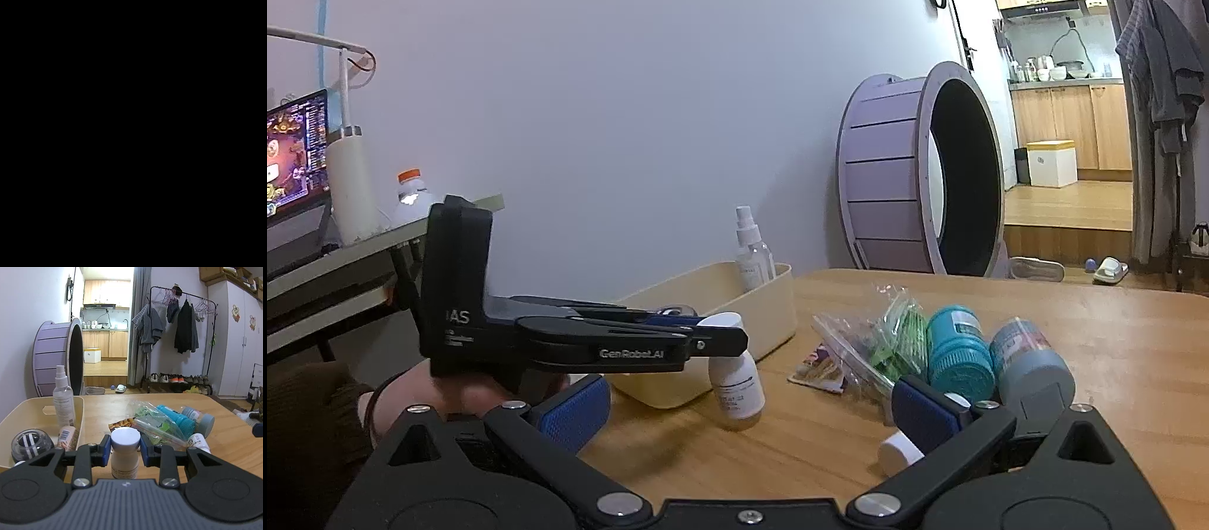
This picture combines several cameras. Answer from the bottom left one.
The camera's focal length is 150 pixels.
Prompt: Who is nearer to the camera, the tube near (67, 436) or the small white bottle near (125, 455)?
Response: the small white bottle

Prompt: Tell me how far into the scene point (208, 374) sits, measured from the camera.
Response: about 211.5 cm

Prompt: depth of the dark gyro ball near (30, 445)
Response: about 16.1 cm

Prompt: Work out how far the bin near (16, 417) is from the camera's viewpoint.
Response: about 21.5 cm

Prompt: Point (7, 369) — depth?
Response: about 71.5 cm

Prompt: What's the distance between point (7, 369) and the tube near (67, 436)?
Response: about 89.5 cm

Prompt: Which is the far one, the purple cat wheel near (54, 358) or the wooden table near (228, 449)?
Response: the purple cat wheel

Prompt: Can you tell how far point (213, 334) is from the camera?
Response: about 184.6 cm

